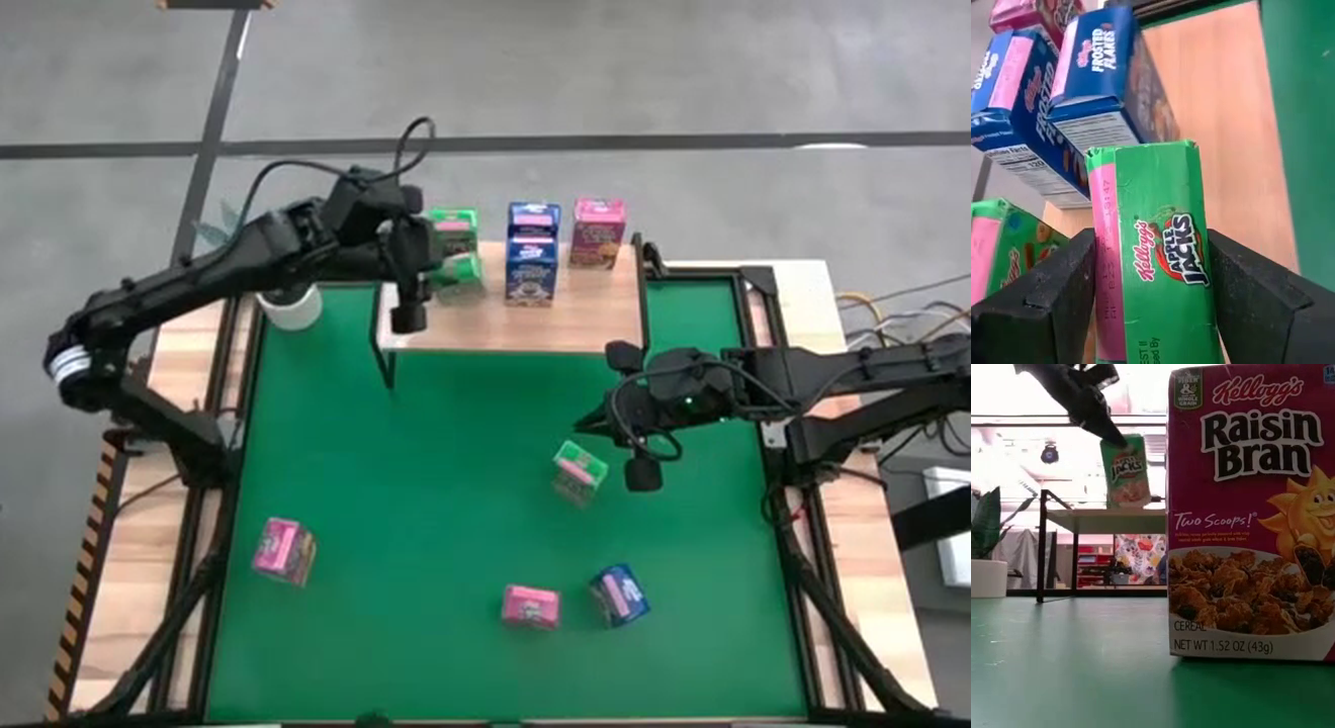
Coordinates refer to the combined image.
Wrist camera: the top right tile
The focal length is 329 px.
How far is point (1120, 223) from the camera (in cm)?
9.4
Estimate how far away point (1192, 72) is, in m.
0.30
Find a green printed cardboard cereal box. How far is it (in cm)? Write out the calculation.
Location: (1153, 252)
Opposite edges: (1098, 258), (1208, 252)
Apparent span = sqrt((1208 - 1098)^2 + (258 - 252)^2) = 110 px
Physical span ≈ 3.1 cm
Distance from the camera = focal length * physical span / apparent span = 329 * 3.1 / 110 = 9.3 cm
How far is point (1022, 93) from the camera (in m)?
0.18
